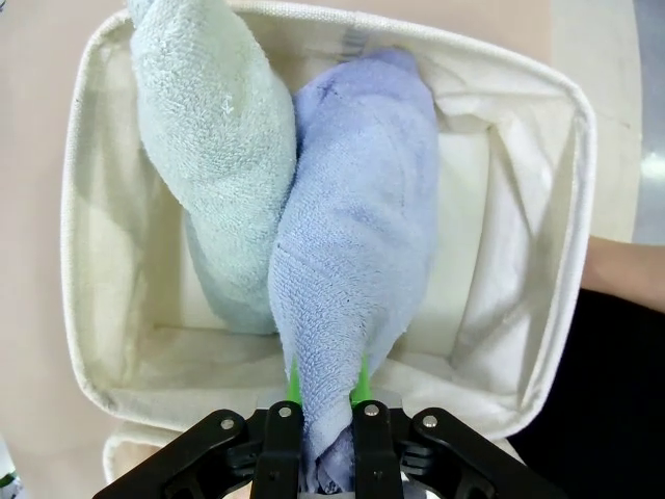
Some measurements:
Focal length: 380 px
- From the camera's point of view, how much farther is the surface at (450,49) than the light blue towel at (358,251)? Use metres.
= 0.022
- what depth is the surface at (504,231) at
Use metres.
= 0.272
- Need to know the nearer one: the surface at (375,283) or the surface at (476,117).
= surface at (375,283)
